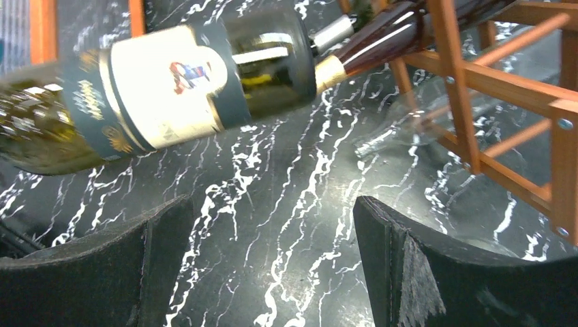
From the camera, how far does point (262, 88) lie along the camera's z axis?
0.18 m

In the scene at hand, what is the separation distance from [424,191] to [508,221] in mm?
108

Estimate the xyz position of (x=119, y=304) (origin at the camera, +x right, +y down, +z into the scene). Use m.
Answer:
(-0.048, 0.039, 0.083)

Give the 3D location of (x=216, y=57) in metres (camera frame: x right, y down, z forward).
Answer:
(-0.043, -0.063, 0.171)

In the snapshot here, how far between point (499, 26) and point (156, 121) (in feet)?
1.60

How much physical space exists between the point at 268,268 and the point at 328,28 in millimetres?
343

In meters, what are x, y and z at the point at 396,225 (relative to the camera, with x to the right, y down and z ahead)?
(0.036, 0.019, 0.098)

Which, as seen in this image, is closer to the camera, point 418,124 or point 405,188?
point 418,124

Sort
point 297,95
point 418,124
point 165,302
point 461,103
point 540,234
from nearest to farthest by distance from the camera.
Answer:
1. point 165,302
2. point 297,95
3. point 461,103
4. point 418,124
5. point 540,234

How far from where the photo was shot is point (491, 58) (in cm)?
26.2

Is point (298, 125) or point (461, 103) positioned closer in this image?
point (461, 103)

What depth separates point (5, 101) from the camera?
0.553ft

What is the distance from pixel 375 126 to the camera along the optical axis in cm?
42.9

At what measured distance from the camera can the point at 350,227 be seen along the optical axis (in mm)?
410

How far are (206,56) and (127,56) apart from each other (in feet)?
0.15

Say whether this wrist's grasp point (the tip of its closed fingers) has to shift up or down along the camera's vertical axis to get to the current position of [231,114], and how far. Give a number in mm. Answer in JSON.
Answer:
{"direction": "up", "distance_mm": 51}

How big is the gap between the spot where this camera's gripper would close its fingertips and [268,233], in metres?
0.29

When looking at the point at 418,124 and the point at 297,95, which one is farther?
the point at 418,124

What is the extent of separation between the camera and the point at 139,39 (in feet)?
0.58

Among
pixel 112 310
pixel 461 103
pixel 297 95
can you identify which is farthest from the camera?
pixel 461 103

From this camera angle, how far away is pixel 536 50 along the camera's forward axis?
0.37 metres

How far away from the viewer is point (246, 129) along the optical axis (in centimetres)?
45.8

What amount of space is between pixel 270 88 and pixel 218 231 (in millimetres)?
306

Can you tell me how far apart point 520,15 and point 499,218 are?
24.1 centimetres

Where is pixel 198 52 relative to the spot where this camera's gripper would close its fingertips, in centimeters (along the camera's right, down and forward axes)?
(-4.5, -8.4, 2.1)

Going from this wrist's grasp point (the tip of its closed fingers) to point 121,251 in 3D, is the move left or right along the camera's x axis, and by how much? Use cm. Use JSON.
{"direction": "left", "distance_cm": 4.0}

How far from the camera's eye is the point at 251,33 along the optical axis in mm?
173
